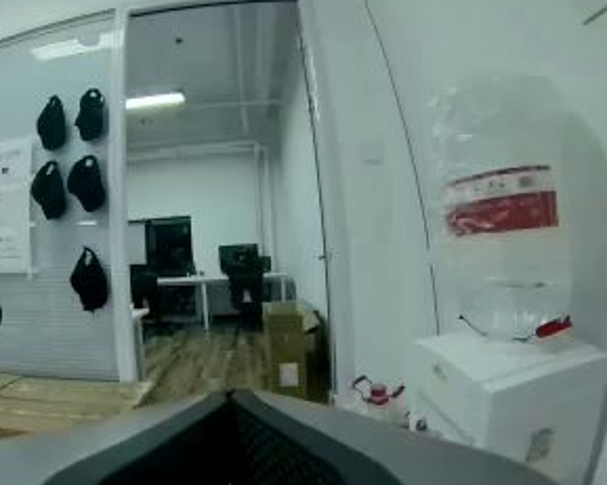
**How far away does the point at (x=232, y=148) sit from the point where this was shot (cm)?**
442.1

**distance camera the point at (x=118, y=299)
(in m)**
1.166

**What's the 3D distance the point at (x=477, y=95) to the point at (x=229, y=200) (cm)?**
416.5

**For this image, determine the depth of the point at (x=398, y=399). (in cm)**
111.7

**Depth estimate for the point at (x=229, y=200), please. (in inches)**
173.3

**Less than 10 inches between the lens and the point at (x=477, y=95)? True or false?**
false

